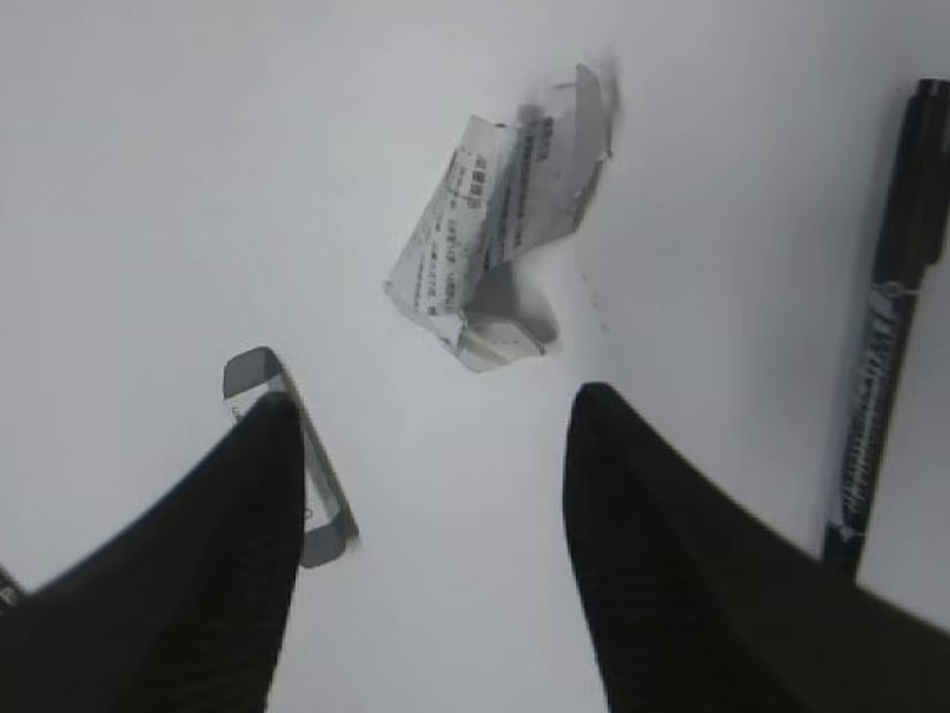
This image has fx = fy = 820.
Reaching the pen seen at <935, 121> means the fingers travel 0.113 meters to the right, 0.029 meters up and 0.080 meters forward.
